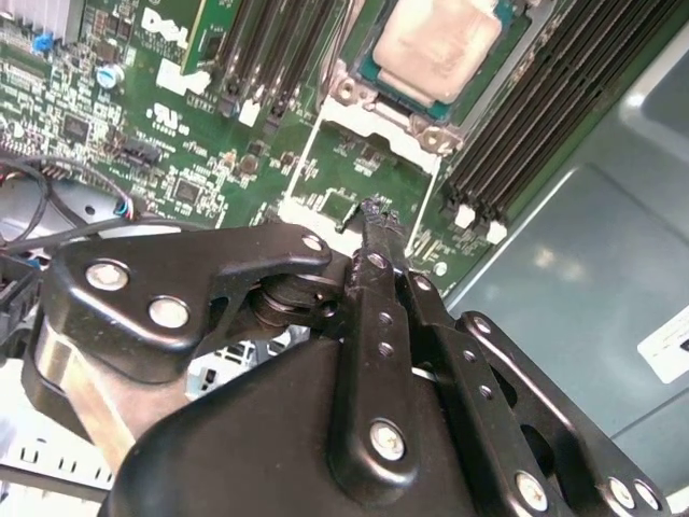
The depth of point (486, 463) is 2.7 inches.
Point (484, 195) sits 8.6 inches from the camera.
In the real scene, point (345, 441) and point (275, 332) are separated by 2.0 inches, point to point.
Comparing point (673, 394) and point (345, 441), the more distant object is point (673, 394).
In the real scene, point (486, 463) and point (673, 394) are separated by 4.0 inches, point to point.
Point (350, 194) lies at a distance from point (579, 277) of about 4.5 inches.
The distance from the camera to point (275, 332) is 4.3 inches.
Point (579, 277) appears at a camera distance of 7.1 inches.
